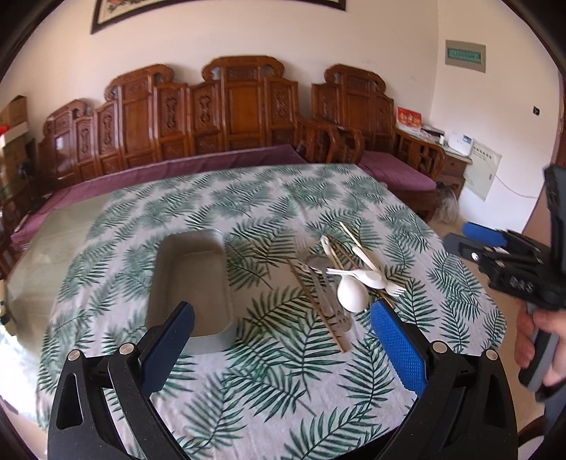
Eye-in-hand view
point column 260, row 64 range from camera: 103.5cm
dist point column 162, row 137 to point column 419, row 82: 212.2cm
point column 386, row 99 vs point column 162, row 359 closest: point column 162, row 359
